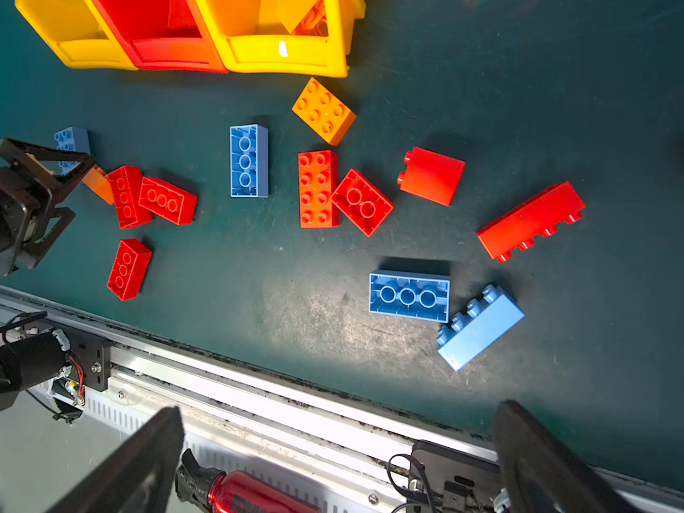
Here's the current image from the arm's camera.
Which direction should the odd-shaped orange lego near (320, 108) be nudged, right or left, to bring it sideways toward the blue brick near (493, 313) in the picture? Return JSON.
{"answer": "right"}
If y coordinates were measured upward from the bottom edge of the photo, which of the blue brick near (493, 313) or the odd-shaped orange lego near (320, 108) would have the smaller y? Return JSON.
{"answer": "the blue brick"}
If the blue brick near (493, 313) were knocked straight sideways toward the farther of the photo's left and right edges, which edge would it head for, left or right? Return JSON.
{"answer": "left"}
